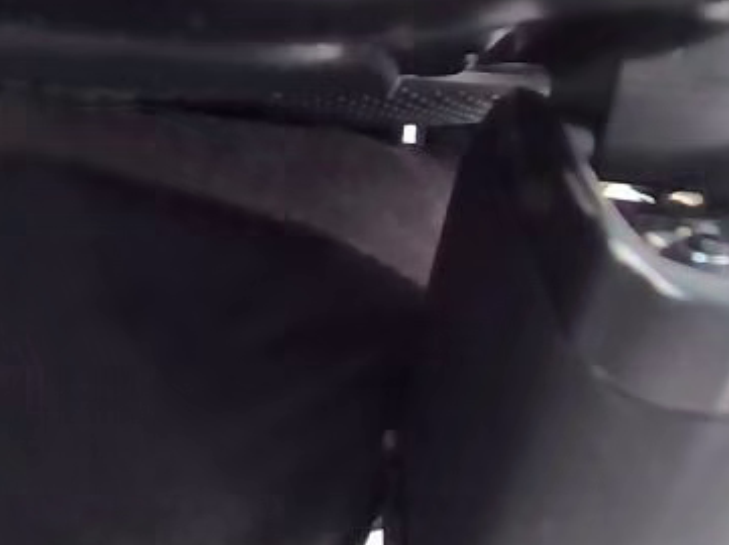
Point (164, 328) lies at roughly nine centimetres from the camera.
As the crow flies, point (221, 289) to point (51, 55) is five centimetres.
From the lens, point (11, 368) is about eight centimetres away.
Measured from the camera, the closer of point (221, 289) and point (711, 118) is point (711, 118).
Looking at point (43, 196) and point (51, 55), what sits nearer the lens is point (51, 55).
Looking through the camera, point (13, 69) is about six centimetres away.
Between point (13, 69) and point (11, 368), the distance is four centimetres.
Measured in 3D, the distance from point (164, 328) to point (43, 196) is three centimetres.
